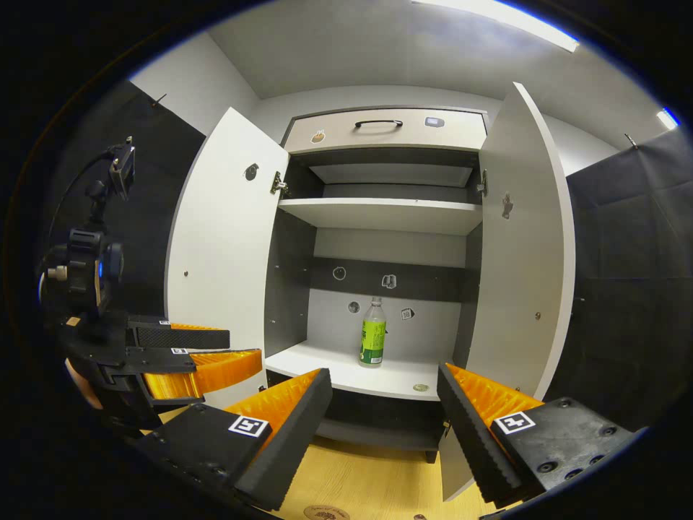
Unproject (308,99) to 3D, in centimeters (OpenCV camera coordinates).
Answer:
(-38.2, -151.1, 147.3)

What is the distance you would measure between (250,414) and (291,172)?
61.2 centimetres

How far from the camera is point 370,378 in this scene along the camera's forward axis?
0.483m

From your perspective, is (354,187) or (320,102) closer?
(354,187)

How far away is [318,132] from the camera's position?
522 millimetres

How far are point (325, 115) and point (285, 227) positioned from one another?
376mm

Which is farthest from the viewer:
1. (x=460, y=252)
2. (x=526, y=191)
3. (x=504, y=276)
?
(x=460, y=252)

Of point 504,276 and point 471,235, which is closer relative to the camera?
point 504,276

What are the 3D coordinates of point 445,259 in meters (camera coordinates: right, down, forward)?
(0.287, -0.002, 0.627)

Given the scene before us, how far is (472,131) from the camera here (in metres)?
0.404

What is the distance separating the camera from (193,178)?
0.291m

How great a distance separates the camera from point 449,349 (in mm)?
596

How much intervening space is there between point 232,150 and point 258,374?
0.558 meters

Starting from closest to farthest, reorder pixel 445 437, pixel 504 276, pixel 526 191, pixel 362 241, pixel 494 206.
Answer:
pixel 526 191
pixel 504 276
pixel 494 206
pixel 445 437
pixel 362 241

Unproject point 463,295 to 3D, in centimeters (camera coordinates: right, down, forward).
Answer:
(32.7, 11.2, 58.5)

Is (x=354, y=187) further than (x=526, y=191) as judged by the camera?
Yes

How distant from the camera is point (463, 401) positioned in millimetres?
82

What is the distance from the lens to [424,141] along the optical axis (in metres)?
0.436

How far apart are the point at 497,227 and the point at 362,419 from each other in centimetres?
71.3

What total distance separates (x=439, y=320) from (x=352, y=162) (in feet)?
1.848

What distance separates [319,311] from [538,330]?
644 mm

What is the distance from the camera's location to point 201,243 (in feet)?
1.088

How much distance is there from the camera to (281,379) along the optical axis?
55.8 cm
